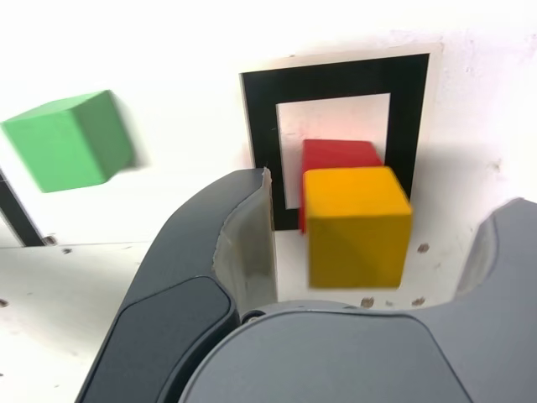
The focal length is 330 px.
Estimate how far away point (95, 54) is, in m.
0.174
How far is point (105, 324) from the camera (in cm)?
29.7
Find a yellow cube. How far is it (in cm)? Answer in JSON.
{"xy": [358, 210], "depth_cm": 12.7}
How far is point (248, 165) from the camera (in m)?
0.204
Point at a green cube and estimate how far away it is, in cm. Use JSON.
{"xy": [71, 142], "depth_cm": 15.8}
